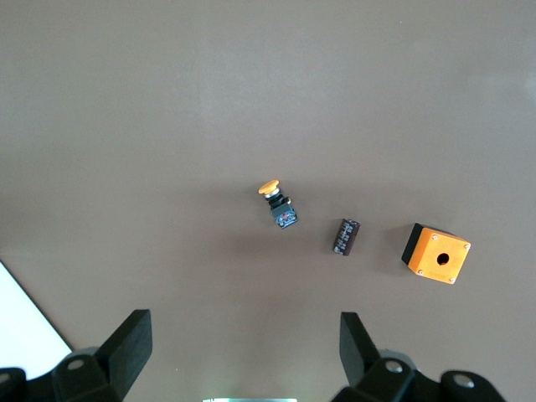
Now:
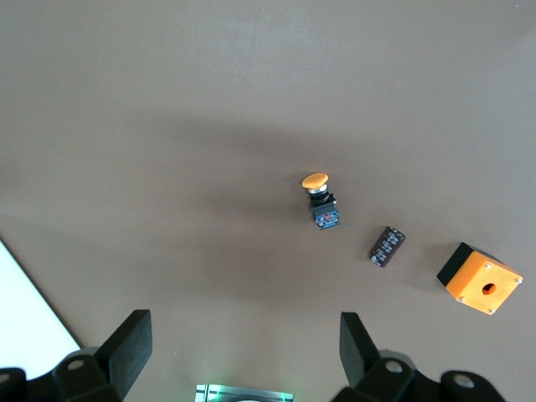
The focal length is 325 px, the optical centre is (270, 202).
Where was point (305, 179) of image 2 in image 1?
[261, 187]
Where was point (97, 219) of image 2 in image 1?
[94, 249]
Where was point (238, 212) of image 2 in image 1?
[211, 225]
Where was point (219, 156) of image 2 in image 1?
[186, 179]
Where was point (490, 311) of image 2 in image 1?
[451, 281]
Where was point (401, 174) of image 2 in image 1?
[343, 170]
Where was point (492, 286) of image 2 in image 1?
[445, 255]
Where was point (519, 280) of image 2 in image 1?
[468, 246]
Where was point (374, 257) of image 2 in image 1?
[336, 247]
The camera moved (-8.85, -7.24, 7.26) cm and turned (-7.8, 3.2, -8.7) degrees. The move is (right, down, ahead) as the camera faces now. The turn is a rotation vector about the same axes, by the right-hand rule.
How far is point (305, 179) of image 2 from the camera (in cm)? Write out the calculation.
Match in image 1: (261, 187)
Lens distortion: small
Without the rotation = (261, 187) rotated by (7.8, -3.2, 8.7) degrees = (248, 140)
Parallax in x = 248 - 305 = -57 px
Pixels from centre = 248 - 270 = -22 px
Depth = (focal length × move right - pixels from centre × move ahead) / parallax = (325 × (-8.85) - (-22) × 7.26) / (-57) = (-2876.25 - (-159.72)) / (-57) = -2716.53 / (-57) = 47.7 cm
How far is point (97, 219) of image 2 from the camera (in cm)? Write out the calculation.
Match in image 1: (94, 249)
Lens distortion: small
Without the rotation = (94, 249) rotated by (7.8, -3.2, 8.7) degrees = (69, 176)
Parallax in y = 176 - 219 = -43 px
Pixels from centre = 176 - 202 = -26 px
Depth = (focal length × move down - pixels from centre × move ahead) / parallax = (325 × (-7.24) - (-26) × 7.26) / (-43) = (-2353 - (-188.76)) / (-43) = -2164.24 / (-43) = 50.3 cm
